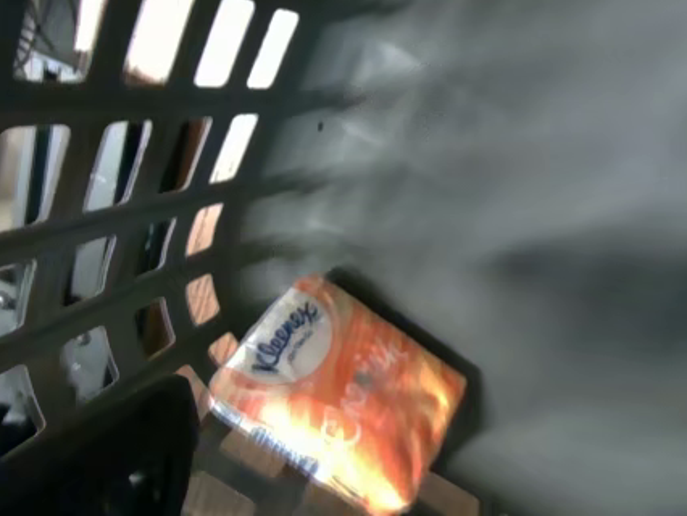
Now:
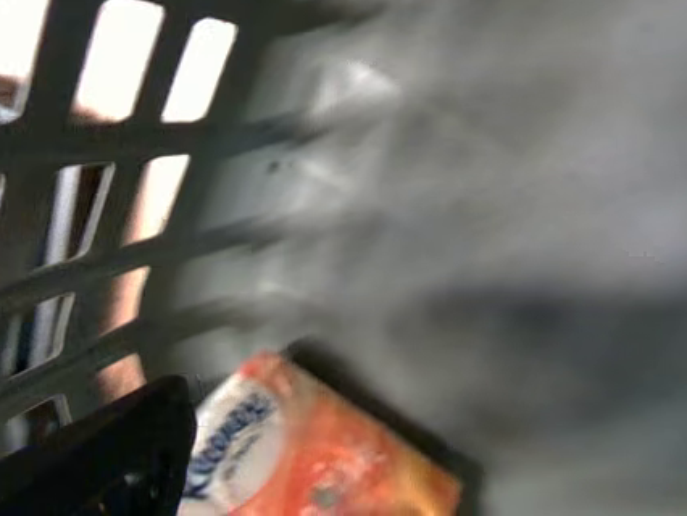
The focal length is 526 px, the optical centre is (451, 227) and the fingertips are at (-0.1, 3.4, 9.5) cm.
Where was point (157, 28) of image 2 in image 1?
[250, 18]
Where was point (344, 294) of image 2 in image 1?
[374, 232]
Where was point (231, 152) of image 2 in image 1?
[290, 113]
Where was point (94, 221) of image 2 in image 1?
[194, 163]
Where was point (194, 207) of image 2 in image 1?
[260, 156]
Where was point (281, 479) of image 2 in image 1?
[331, 363]
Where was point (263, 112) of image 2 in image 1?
[316, 82]
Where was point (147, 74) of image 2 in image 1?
[238, 53]
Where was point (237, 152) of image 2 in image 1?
[294, 113]
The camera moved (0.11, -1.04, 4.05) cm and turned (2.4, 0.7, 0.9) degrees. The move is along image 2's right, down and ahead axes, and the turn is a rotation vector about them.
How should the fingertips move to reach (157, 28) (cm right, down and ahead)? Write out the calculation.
Match in image 1: (250, 18)
Lens distortion: small
Without the rotation = (250, 18) rotated by (-2.4, -0.7, -0.9) degrees = (243, 45)
Shift in x = 243 - 157 = 86 px
Pixels from centre = 243 - 451 = -208 px
Depth = (focal length * move right - pixels from centre * move ahead) / shift = (526 * 0.11 - (-208) * 4.05) / 86 = (57.86 - (-842.4)) / 86 = 900.26 / 86 = 10.5 cm
Right of the camera = (x - centre x) * depth / focal length = (157 - 451) * 10.5 / 526 = -5.9 cm
Down from the camera = (y - centre y) * depth / focal length = (28 - 227) * 10.5 / 526 = -4.0 cm
From the fingertips = (right, down, depth) - fingertips = (-5.9, -4.0, 10.5) - (-0.1, 3.4, 9.5) = (-5.8, -7.4, 1.0) cm
Would the fingertips close on that exact spot? no
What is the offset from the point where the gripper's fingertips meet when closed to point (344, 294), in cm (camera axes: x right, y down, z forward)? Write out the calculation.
Match in image 1: (374, 232)
Lens distortion: small
Without the rotation = (374, 232) rotated by (-2.4, -0.7, -0.9) degrees = (368, 255)
Shift in y = 255 - 294 = -39 px
Pixels from centre = 255 - 227 = 28 px
Depth = (focal length * move down - pixels from centre * move ahead) / shift = (526 * (-1.04) - 28 * 4.05) / (-39) = (-547.04 - 113.4) / (-39) = -660.44 / (-39) = 16.9 cm
Right of the camera = (x - centre x) * depth / focal length = (344 - 451) * 16.9 / 526 = -3.4 cm
Down from the camera = (y - centre y) * depth / focal length = (294 - 227) * 16.9 / 526 = 2.2 cm
From the fingertips = (right, down, depth) - fingertips = (-3.4, 2.2, 16.9) - (-0.1, 3.4, 9.5) = (-3.3, -1.2, 7.4) cm
Would the fingertips close on that exact spot? no
